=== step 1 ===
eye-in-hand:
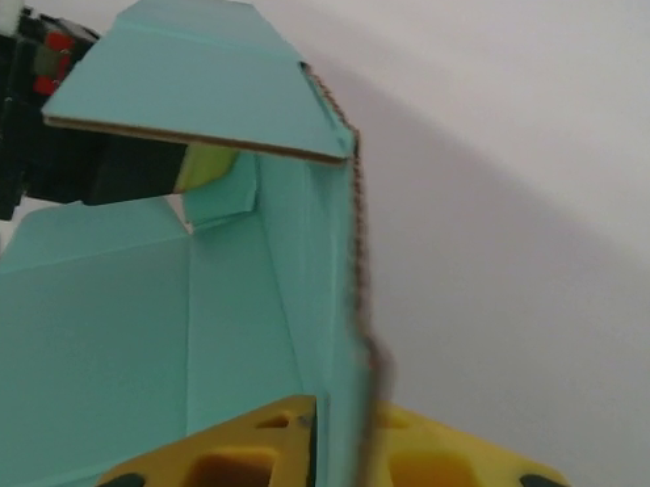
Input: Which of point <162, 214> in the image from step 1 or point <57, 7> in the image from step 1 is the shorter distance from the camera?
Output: That would be point <162, 214> in the image from step 1.
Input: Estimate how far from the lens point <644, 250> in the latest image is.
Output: I'd say 9.9 in.
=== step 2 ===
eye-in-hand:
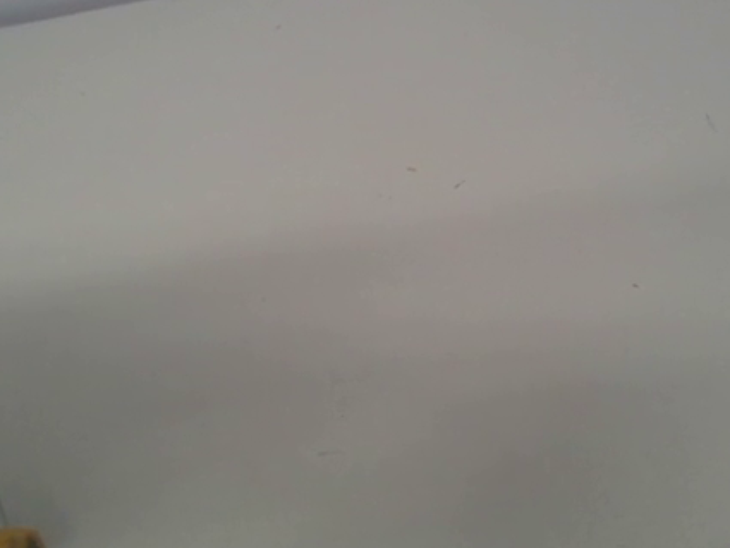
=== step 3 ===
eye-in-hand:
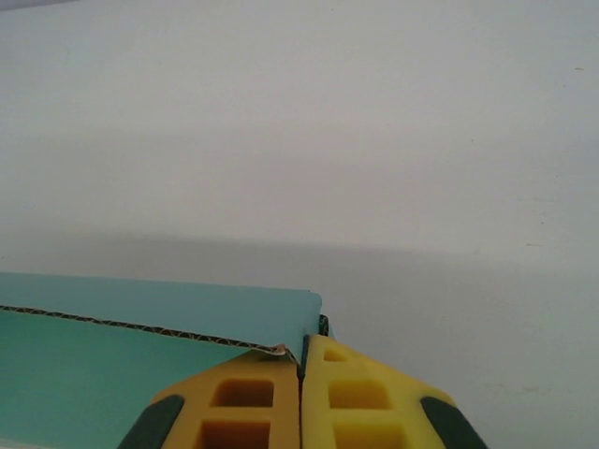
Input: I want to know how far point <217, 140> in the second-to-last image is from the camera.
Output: Looks like 15.8 in.
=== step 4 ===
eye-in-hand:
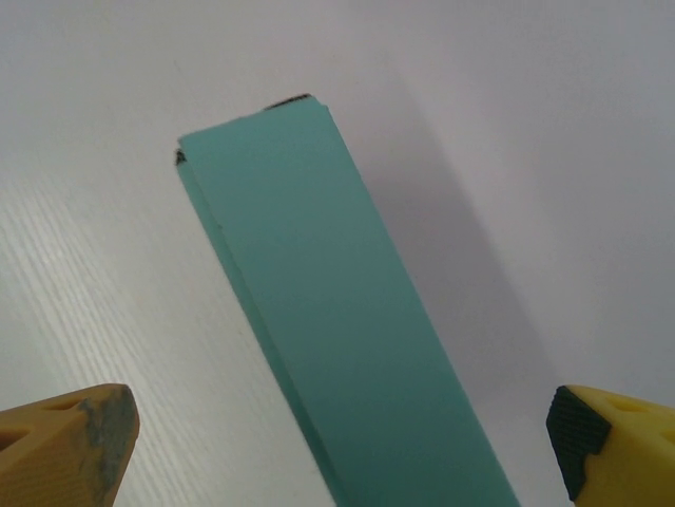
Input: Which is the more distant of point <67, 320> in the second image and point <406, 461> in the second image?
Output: My answer is point <67, 320> in the second image.
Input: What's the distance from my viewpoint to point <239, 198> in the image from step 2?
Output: Roughly 14.5 in from the viewpoint.
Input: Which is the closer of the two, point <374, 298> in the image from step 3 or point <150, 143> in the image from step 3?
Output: Point <374, 298> in the image from step 3.
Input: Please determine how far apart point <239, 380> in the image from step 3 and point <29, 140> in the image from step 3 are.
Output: They're about 16.7 in apart.
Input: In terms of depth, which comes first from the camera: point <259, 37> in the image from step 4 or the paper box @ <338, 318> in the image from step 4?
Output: That's the paper box @ <338, 318> in the image from step 4.
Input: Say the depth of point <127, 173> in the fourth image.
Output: Estimated at 8.2 in.
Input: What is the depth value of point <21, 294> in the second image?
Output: Depth: 13.6 in.
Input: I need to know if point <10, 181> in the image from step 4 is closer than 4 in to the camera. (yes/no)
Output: no
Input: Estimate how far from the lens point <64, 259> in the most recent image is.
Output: Close to 8.0 in.
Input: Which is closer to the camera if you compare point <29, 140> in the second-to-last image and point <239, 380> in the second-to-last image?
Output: It looks like point <239, 380> in the second-to-last image is nearer.
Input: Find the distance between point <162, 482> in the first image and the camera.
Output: Maybe 2.6 in.
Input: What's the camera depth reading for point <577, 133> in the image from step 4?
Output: Maybe 9.0 in.
